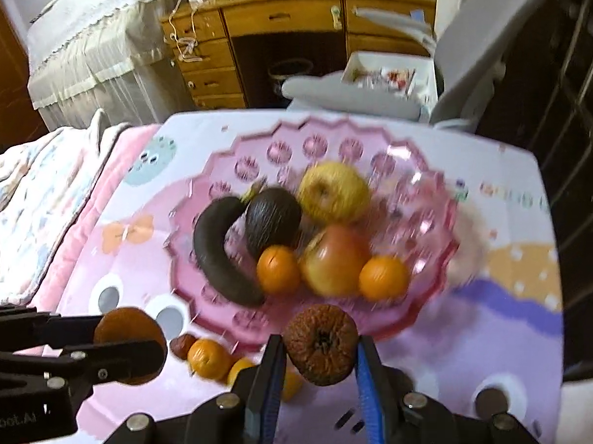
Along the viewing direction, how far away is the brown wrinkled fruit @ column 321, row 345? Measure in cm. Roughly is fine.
11 centimetres.
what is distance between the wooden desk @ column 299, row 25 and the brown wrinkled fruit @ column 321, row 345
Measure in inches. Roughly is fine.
47 inches.
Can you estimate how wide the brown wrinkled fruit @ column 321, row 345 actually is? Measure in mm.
28 millimetres.
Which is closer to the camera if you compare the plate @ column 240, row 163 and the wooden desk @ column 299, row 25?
The plate.
